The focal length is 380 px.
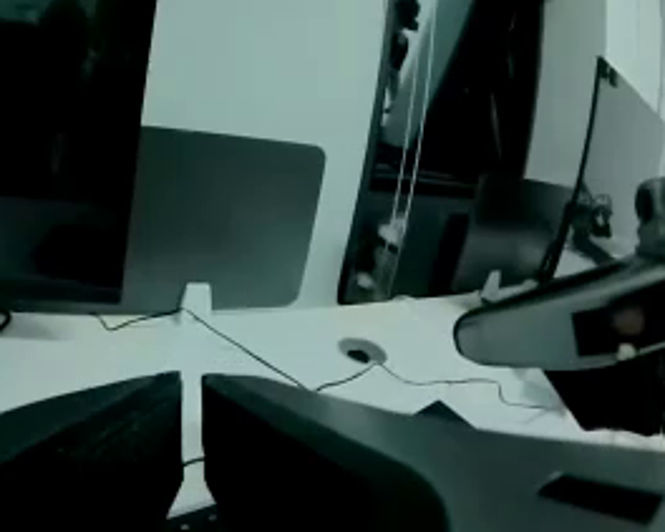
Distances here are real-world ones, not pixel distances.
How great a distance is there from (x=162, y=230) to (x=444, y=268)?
1.14m

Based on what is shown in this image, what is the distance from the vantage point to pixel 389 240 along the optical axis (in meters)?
1.10

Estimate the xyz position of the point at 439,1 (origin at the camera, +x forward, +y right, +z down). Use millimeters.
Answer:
(974, 357, -725)

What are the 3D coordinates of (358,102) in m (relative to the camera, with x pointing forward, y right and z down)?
(0.763, 0.068, -0.331)

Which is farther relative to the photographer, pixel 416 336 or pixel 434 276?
pixel 434 276

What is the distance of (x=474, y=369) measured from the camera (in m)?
0.56

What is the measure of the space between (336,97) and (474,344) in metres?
0.66

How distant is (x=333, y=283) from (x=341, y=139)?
1.060 ft

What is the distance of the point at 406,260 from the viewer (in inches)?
48.26

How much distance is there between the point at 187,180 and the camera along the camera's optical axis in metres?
0.41

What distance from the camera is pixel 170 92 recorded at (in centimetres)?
53.5

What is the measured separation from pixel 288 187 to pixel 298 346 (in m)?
0.21

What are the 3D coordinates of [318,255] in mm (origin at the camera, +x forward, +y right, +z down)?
(844, -29, -21)

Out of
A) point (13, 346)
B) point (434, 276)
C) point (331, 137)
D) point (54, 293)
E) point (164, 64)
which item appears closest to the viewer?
point (54, 293)

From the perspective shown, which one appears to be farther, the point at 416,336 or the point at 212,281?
the point at 416,336

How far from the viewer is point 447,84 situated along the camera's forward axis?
110.8 cm

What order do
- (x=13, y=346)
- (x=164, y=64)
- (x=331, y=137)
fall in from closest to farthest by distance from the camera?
(x=13, y=346)
(x=164, y=64)
(x=331, y=137)

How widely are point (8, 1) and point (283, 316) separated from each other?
52.0cm

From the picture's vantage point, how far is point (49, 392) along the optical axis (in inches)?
11.80

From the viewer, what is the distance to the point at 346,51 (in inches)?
27.69

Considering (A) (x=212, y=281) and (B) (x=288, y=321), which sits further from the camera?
(B) (x=288, y=321)

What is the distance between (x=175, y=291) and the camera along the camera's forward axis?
18.30 inches

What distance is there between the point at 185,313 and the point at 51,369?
185mm
